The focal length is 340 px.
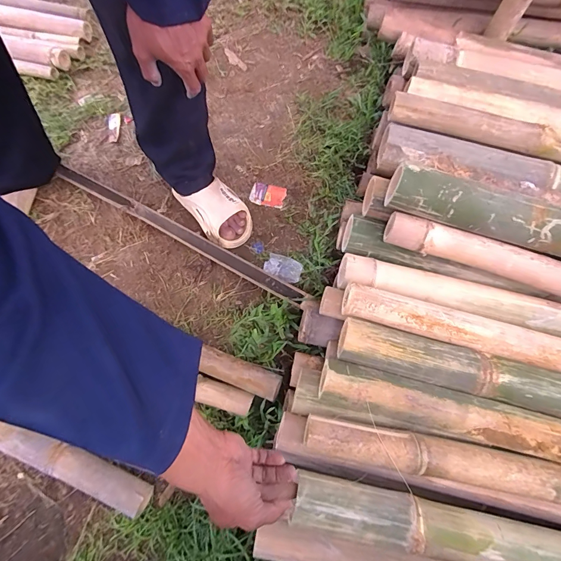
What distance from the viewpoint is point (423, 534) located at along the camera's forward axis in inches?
15.94

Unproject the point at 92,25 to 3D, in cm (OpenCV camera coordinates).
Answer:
(-59.8, -81.4, 106.5)

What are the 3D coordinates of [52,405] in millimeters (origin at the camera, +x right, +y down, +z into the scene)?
(-165, 90, 253)

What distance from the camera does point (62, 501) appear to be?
646 millimetres

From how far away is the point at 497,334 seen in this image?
0.509 m

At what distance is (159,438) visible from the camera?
0.300 metres

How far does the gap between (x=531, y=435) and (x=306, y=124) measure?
82.2 cm

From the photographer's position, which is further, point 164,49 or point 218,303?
point 218,303

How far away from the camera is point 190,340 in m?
0.357

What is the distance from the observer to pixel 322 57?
3.384 feet

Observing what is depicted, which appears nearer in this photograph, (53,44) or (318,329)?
(318,329)

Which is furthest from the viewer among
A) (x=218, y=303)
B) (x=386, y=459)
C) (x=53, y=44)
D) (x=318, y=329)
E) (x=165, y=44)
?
(x=53, y=44)

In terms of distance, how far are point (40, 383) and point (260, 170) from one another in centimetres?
74.5

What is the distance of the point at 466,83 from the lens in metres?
0.652

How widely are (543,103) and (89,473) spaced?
41.02 inches

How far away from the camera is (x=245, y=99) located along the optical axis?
3.263 ft

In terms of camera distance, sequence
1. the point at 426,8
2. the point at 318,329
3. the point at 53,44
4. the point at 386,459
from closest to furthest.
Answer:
the point at 386,459, the point at 318,329, the point at 426,8, the point at 53,44

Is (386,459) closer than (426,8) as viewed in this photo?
Yes

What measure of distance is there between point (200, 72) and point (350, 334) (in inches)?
16.88

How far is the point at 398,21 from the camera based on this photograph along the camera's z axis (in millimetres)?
819

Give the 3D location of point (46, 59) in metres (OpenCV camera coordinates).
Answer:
(-0.691, -0.652, 0.992)

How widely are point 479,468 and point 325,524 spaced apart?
21.9 centimetres

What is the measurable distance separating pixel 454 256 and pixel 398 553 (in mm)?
426
